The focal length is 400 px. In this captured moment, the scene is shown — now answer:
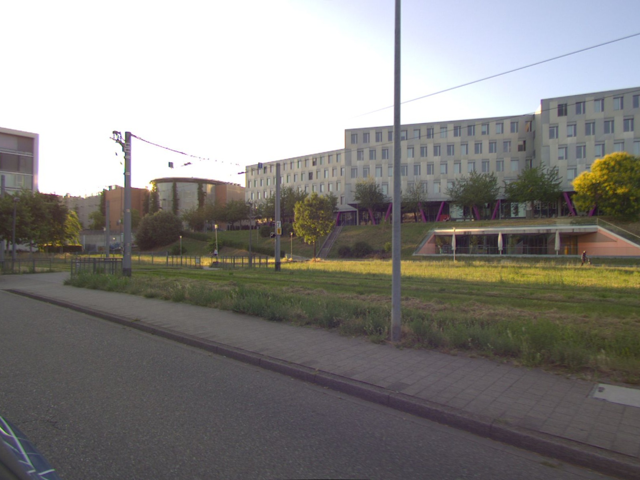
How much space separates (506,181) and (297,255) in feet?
143

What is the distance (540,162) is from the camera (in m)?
62.4

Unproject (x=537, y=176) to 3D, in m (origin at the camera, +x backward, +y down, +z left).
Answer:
(-62.38, -9.80, -34.52)

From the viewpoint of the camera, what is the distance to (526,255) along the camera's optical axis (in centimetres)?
5047

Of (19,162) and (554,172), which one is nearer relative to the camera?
(554,172)

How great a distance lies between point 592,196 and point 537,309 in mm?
55695

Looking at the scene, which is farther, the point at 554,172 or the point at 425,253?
the point at 554,172

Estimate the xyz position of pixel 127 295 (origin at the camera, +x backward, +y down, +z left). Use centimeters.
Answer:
(-1205, 160, 571)

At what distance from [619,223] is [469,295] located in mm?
54801

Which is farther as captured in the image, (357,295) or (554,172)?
(554,172)

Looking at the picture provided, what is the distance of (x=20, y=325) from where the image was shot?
794 centimetres

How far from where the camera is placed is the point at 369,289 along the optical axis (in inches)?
458

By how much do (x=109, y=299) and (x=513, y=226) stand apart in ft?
196

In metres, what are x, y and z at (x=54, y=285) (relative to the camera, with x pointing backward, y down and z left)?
(-16.88, 1.82, 11.01)

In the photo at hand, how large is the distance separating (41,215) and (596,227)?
7691cm

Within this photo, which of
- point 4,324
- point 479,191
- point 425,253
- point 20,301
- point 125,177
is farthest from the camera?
point 479,191

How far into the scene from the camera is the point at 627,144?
6400 centimetres

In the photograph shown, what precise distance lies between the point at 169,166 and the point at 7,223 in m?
15.0

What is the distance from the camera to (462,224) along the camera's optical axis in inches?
2605

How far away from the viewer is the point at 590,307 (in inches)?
292

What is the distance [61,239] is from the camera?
218 ft

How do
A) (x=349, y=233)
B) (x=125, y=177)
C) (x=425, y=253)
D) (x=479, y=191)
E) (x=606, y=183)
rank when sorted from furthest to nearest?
(x=349, y=233) > (x=479, y=191) > (x=425, y=253) > (x=606, y=183) > (x=125, y=177)

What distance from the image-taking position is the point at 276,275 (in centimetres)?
1996
